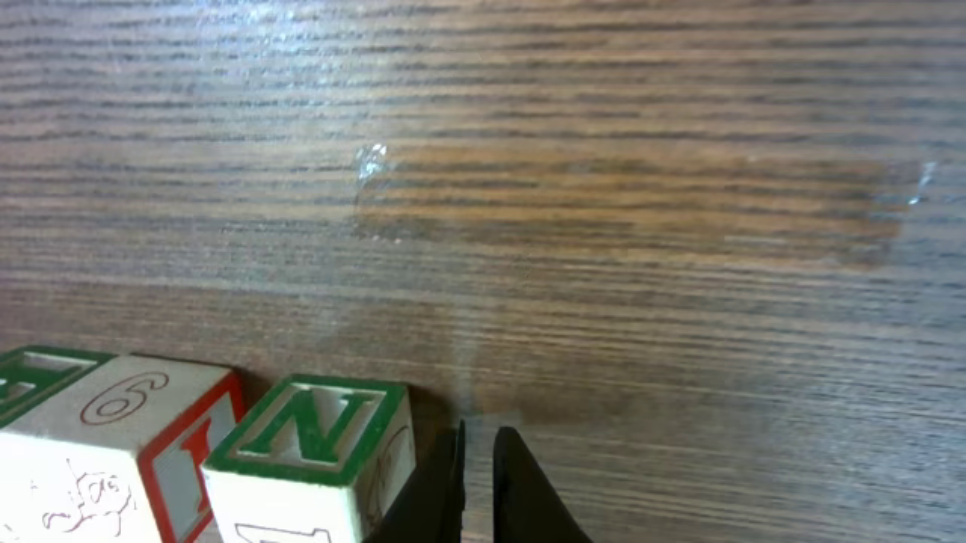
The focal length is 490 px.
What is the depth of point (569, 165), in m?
0.082
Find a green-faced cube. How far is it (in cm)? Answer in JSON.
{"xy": [307, 469], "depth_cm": 8.2}
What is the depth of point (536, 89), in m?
0.079
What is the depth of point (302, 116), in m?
0.087
